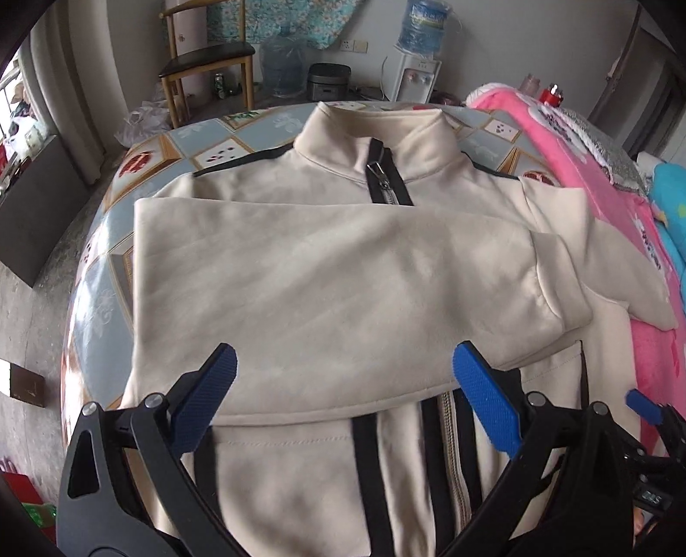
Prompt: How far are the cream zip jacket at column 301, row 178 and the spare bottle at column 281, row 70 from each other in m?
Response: About 1.458 m.

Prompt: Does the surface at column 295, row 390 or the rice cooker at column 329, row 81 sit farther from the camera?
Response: I think the rice cooker at column 329, row 81.

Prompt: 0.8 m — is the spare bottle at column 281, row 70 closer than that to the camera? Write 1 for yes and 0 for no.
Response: 0

